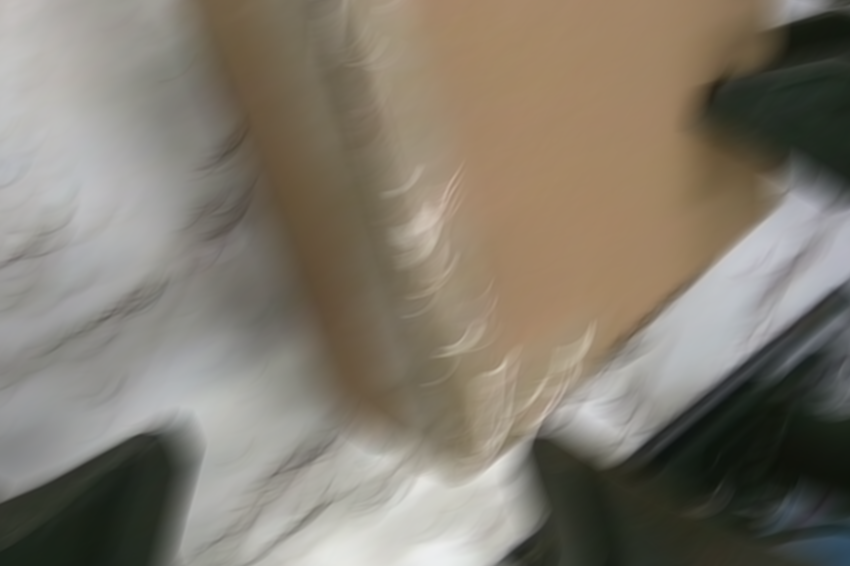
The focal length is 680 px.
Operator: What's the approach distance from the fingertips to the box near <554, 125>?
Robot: 8 cm
